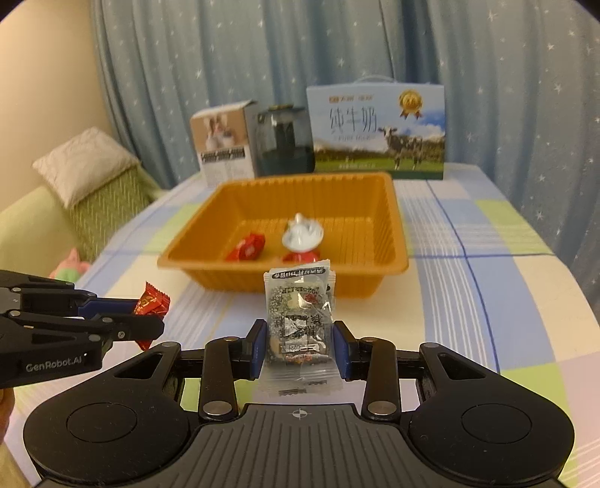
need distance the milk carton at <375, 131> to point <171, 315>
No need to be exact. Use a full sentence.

The distance of the milk carton at <375, 131> from point <171, 315> is about 48cm.

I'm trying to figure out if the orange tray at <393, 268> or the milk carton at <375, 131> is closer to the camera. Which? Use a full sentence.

Comparing the orange tray at <393, 268> and the milk carton at <375, 131>, the smaller distance from the camera belongs to the orange tray.

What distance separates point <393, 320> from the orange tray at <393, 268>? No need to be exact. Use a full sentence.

Between point <393, 320> and the orange tray at <393, 268>, the distance is 6cm.

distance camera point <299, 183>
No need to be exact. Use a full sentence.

Point <299, 183> is at a depth of 41cm.

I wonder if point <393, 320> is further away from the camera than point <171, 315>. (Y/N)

N

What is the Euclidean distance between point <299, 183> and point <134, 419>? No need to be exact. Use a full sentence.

Going straight from point <299, 183> to point <134, 419> covers 40cm.

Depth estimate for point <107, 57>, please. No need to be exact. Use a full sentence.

By my estimate, point <107, 57> is 95cm from the camera.

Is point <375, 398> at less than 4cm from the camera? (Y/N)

N

